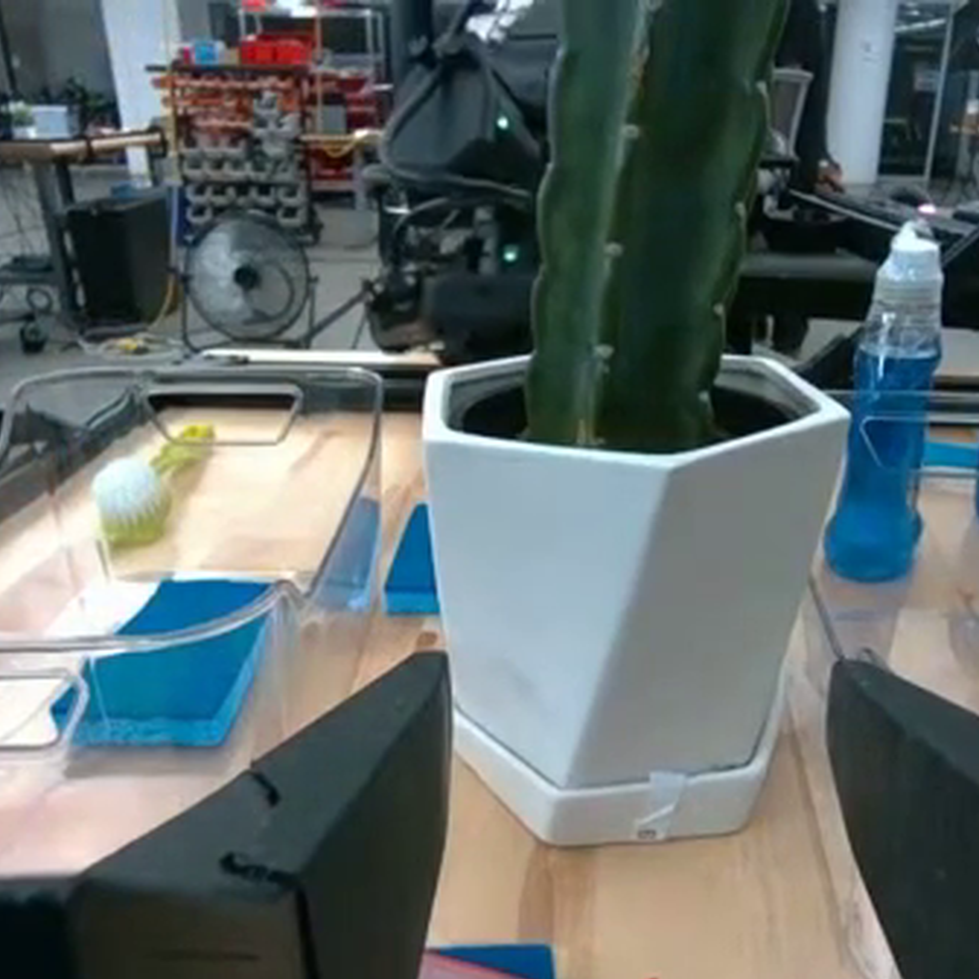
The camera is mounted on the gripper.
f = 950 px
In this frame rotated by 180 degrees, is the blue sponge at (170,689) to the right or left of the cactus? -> Right.
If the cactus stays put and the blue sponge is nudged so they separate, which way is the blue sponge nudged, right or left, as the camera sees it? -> Left.
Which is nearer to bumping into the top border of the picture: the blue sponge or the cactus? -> The cactus.
